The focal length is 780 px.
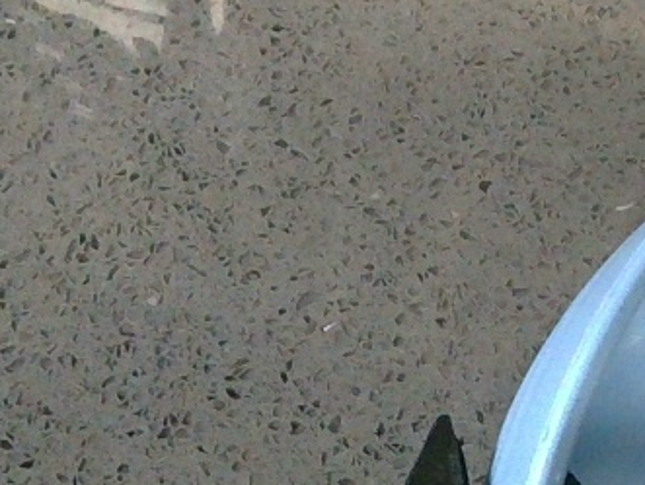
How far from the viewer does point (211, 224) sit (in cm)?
17.8

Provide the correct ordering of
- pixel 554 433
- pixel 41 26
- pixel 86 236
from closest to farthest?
pixel 554 433 → pixel 86 236 → pixel 41 26

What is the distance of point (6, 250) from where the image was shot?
0.575 feet

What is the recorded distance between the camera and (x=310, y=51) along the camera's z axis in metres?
0.197

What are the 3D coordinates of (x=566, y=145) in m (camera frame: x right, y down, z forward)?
(0.060, -0.024, 0.187)

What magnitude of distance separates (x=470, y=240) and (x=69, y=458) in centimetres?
9.7

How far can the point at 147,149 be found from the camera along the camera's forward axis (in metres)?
0.186

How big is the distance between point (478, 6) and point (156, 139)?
0.089m

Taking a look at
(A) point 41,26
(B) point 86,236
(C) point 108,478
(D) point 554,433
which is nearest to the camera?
(D) point 554,433

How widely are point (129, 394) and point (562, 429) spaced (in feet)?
0.371

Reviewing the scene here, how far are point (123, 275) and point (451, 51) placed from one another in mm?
97

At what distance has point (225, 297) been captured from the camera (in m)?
0.172

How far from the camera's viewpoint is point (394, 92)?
0.193 metres

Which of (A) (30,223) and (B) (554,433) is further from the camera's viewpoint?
(A) (30,223)

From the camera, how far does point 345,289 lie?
17.3 cm

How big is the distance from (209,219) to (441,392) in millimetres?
64

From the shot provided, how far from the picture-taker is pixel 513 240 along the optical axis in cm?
17.7

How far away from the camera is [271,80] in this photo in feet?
0.634

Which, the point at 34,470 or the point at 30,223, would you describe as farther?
the point at 30,223

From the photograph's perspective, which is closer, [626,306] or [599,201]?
[626,306]

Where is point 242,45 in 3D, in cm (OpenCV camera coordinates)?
(-1.9, -4.8, 19.7)

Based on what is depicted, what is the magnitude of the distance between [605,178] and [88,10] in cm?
13.3

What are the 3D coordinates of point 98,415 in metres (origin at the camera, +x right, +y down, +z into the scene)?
(-0.045, 0.035, 0.162)
